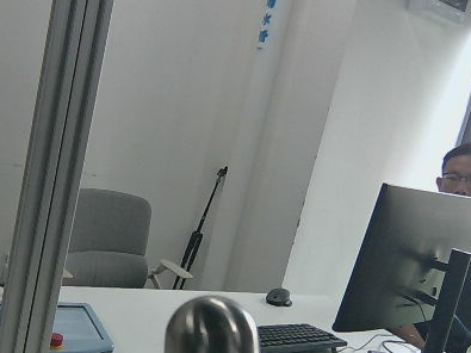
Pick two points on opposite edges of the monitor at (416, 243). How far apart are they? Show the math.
Physical span: about 31.5 cm
Endpoints: (391, 326), (433, 192)
Span in the image = sqrt((433 - 391)^2 + (326 - 192)^2) = 140 px
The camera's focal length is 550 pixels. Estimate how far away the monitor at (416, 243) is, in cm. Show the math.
Distance = focal length * physical span / span in the image = 550 * 31.5 / 140 = 123.8 cm
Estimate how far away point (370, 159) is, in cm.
261.0
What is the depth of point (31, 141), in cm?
61.8
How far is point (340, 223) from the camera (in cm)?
263.2
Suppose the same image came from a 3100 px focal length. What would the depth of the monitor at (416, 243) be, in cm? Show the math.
Distance = focal length * physical span / span in the image = 3100 * 31.5 / 140 = 697.5 cm
